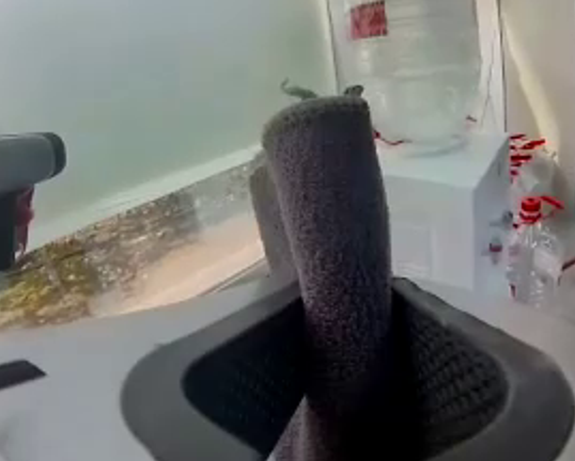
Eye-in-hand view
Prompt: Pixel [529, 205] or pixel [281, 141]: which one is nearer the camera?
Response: Pixel [281, 141].

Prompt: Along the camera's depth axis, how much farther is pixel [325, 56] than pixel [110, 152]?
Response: 30.7 cm.

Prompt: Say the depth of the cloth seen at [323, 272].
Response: 9.9 cm.

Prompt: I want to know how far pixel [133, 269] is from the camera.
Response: 98.7 cm.

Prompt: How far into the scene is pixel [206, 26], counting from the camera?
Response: 77.3 cm.

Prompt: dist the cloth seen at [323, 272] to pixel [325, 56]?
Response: 115.5 cm.

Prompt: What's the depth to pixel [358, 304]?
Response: 10.0 cm.

